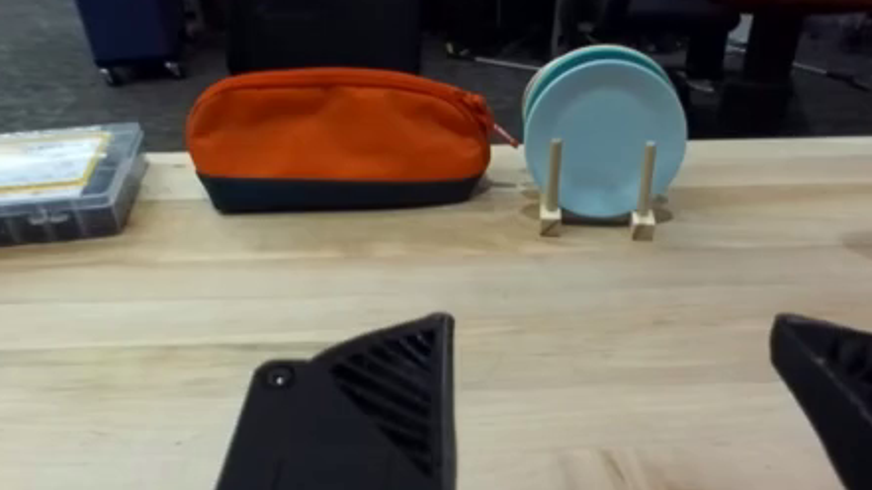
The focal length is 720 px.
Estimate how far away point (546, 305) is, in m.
0.473
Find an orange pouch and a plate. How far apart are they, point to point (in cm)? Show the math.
Orange pouch: at (329, 137), depth ≈ 54.9 cm
Plate: at (610, 107), depth ≈ 50.4 cm
Difference in the image plane ≈ 20.5 cm
Depth difference = 54.9 - 50.4 = 4.5 cm
Total distance = sqrt(difference in the image plane^2 + depth difference^2) = sqrt(20.5^2 + 4.5^2) = 21.0 cm
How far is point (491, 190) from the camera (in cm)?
59.6
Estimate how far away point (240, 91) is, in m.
0.539
